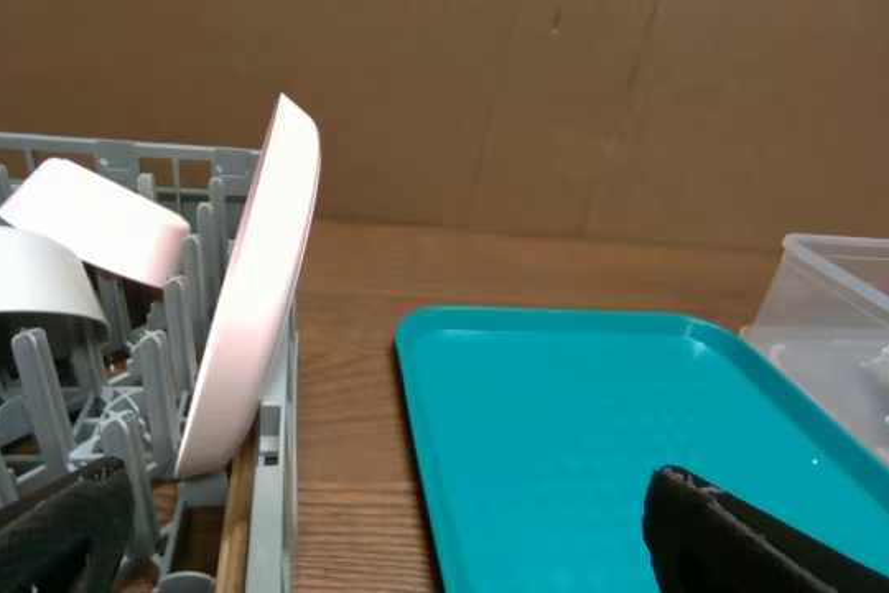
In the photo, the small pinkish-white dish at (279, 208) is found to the left of the gripper.
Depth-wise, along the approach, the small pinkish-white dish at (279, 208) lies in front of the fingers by 0.107m.
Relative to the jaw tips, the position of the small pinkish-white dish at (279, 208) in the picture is higher.
